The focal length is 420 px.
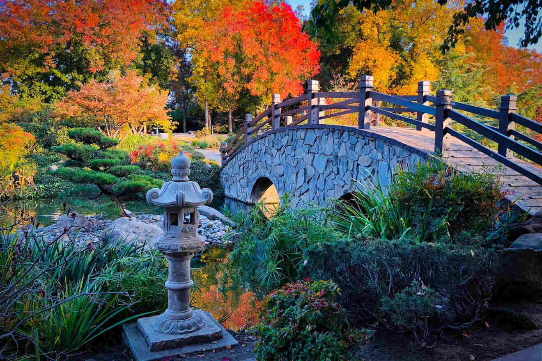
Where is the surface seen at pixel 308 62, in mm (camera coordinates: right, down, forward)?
(1972, -6175, 22141)

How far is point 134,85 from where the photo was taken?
19125 mm

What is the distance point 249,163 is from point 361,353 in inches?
469

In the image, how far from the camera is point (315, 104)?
1023 centimetres

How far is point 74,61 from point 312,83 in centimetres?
1784

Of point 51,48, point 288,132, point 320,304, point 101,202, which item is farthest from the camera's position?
point 51,48

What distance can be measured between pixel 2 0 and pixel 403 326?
23.3m

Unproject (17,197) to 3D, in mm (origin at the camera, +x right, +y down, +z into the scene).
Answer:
(-8674, 597, 14430)

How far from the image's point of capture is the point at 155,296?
4.25 m

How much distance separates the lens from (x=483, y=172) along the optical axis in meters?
5.29

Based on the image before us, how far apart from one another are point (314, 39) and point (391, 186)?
19.7 meters

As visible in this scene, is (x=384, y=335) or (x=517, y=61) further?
(x=517, y=61)

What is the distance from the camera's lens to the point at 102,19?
2156 cm

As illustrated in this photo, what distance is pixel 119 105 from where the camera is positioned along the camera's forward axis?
59.4 ft

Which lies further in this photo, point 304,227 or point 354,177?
point 354,177

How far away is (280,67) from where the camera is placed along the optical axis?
20.9 m

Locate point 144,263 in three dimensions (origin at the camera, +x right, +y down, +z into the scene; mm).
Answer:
(-1487, 975, 4969)

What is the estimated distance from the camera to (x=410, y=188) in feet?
15.6

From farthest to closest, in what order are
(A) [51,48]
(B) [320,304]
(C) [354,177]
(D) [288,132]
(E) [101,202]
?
1. (A) [51,48]
2. (E) [101,202]
3. (D) [288,132]
4. (C) [354,177]
5. (B) [320,304]

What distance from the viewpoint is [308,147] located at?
35.0 feet

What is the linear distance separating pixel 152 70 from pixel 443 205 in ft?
84.8

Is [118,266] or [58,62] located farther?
[58,62]

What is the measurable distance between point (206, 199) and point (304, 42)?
18.9m
